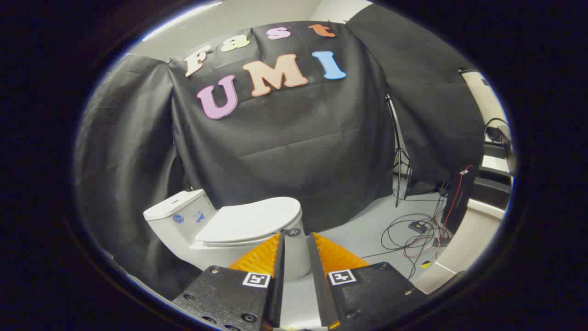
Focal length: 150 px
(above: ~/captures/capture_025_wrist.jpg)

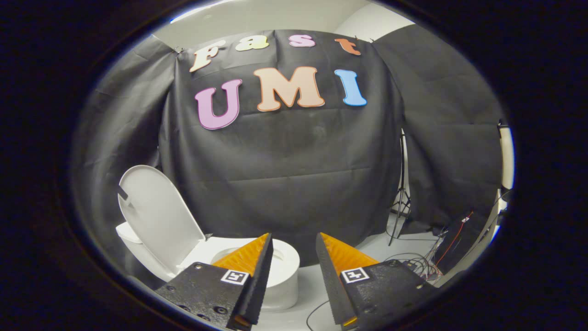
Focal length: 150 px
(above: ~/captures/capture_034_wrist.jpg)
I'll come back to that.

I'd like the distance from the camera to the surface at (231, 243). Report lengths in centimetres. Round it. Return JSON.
{"estimate_cm": 51}
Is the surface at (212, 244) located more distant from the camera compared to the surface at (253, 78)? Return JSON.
{"estimate": false}
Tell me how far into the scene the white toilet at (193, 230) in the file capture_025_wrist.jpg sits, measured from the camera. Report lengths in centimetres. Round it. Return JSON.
{"estimate_cm": 45}
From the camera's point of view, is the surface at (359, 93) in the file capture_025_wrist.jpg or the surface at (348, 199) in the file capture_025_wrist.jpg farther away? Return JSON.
{"estimate": "surface at (348, 199) in the file capture_025_wrist.jpg"}
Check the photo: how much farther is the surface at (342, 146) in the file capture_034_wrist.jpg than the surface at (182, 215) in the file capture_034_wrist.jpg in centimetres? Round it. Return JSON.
{"estimate_cm": 26}
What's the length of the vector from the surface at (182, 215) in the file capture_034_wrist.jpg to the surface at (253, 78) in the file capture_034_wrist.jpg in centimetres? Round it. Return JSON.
{"estimate_cm": 83}
